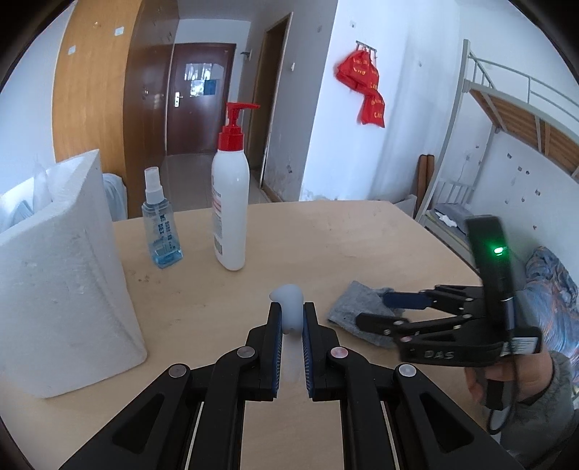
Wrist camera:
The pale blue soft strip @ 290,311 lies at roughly 11.7 cm from the camera.
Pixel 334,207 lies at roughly 48.6 cm from the camera.
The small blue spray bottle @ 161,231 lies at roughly 23.8 cm from the camera.
